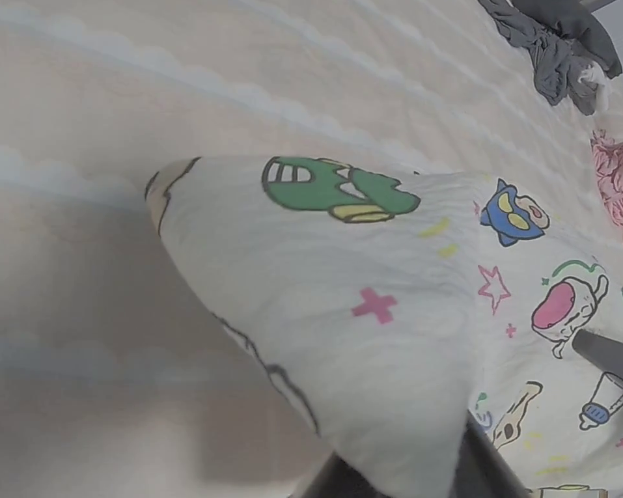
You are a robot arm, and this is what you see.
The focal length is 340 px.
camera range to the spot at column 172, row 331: 158 millimetres
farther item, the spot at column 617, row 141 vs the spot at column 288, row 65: the spot at column 617, row 141
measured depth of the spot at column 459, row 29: 353 millimetres
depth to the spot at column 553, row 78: 455 millimetres
